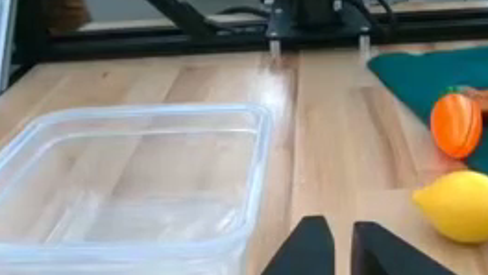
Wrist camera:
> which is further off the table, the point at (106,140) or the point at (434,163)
point at (106,140)
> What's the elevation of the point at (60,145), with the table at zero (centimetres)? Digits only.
5.3
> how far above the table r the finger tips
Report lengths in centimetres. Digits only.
17.1
